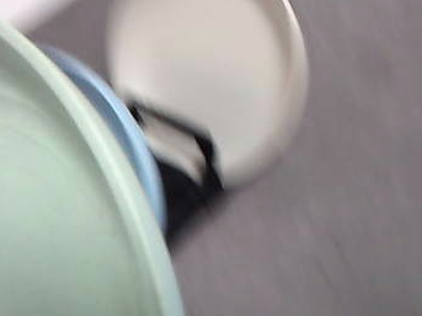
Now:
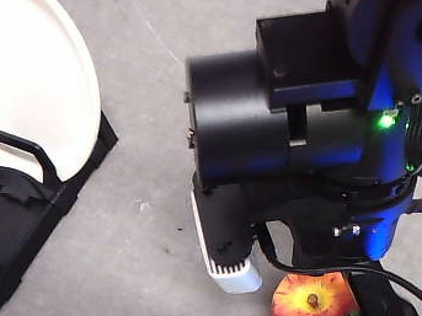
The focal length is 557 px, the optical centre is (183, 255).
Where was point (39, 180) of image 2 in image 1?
[192, 176]
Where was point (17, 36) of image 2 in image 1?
[211, 19]
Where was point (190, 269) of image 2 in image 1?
[353, 307]
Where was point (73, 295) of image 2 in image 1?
[213, 308]
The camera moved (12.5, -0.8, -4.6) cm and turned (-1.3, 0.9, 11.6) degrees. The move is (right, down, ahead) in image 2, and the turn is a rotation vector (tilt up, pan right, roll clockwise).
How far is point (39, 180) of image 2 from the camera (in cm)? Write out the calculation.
Match in image 1: (192, 176)
Lens distortion: small
Corrected for the turn = (192, 176) rotated by (1.3, -0.9, -11.6) degrees = (166, 164)
Parallax in x = 166 − 39 = 127 px
Pixels from centre = 166 − 183 = -17 px
Depth = (focal length × move right − pixels from centre × move ahead) ÷ parallax = (557 × 12.5 − (-17) × (-4.6)) ÷ 127 = (6962.5 − 78.2) ÷ 127 = 6884.3 ÷ 127 = 54.2 cm
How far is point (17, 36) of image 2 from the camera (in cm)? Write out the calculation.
Match in image 1: (211, 19)
Lens distortion: small
Corrected for the turn = (211, 19) rotated by (1.3, -0.9, -11.6) degrees = (153, 4)
Parallax in x = 153 − 17 = 136 px
Pixels from centre = 153 − 183 = -30 px
Depth = (focal length × move right − pixels from centre × move ahead) ÷ parallax = (557 × 12.5 − (-30) × (-4.6)) ÷ 136 = (6962.5 − 138) ÷ 136 = 6824.5 ÷ 136 = 50.2 cm
